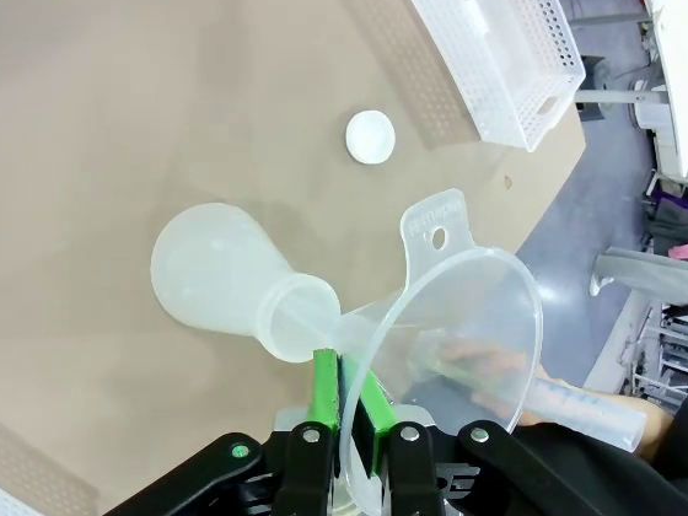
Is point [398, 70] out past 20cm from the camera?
yep
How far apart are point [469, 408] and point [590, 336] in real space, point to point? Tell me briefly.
About 324.5cm apart.
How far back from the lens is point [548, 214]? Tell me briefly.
Close to 222.0cm.
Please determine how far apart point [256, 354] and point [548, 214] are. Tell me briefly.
Close to 219.1cm.
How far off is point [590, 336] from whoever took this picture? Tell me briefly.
About 286.2cm.
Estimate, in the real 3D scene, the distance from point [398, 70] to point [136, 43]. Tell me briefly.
Best guess: 26.9cm.
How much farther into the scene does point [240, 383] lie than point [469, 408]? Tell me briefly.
23.1cm.
